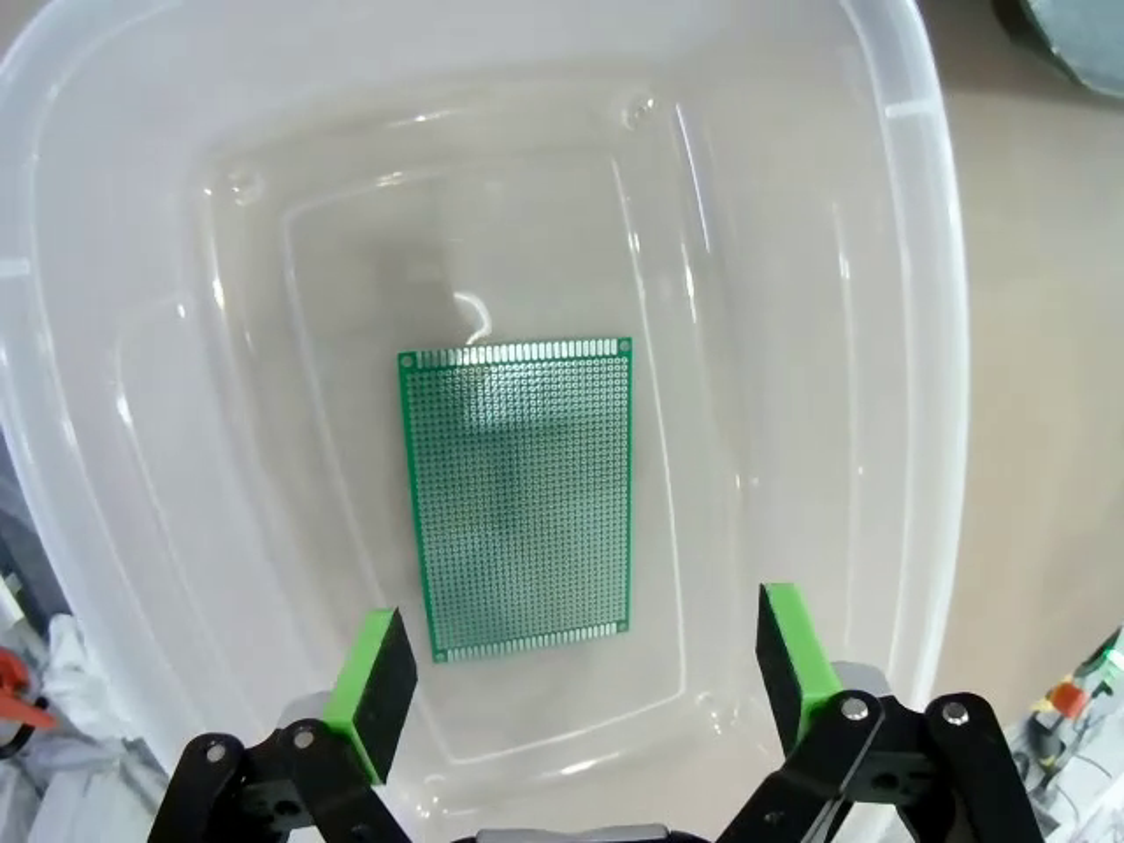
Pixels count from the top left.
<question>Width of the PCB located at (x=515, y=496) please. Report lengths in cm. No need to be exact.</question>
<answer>Roughly 8 cm.</answer>
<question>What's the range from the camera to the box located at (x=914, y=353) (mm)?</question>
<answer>Roughly 153 mm.</answer>
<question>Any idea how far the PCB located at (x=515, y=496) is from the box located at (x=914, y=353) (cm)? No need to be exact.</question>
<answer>Roughly 14 cm.</answer>
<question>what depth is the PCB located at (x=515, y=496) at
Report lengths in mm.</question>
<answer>Roughly 230 mm.</answer>
